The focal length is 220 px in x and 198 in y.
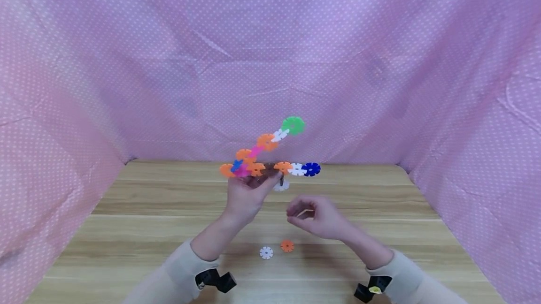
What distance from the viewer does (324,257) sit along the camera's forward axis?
21.03 inches

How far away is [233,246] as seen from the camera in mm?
550

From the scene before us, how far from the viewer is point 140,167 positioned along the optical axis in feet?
2.442

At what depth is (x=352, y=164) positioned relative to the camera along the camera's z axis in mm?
829

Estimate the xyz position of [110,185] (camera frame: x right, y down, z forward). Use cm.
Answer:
(-50.4, 11.9, 67.1)

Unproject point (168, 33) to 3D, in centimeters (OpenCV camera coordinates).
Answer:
(-24.2, -31.4, 51.1)

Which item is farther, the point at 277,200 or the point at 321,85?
the point at 277,200

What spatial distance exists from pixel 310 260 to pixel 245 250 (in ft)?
0.520

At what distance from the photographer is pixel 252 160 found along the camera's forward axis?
0.349 metres

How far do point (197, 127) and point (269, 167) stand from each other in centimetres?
41.6

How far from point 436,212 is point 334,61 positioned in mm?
576

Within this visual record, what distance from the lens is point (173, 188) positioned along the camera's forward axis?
0.680 m

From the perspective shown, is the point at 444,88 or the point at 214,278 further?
the point at 444,88

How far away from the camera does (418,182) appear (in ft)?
2.414

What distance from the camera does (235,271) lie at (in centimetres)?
49.2

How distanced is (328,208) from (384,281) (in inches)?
6.19

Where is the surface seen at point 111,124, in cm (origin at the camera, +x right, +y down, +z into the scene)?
(-49.9, -9.7, 66.7)

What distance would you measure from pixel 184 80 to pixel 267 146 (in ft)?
1.333

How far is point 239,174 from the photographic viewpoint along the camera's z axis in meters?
0.352

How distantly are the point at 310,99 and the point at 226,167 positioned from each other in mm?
364

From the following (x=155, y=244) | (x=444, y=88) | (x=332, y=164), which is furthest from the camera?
(x=332, y=164)

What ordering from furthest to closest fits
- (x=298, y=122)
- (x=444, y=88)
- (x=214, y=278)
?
(x=444, y=88)
(x=214, y=278)
(x=298, y=122)
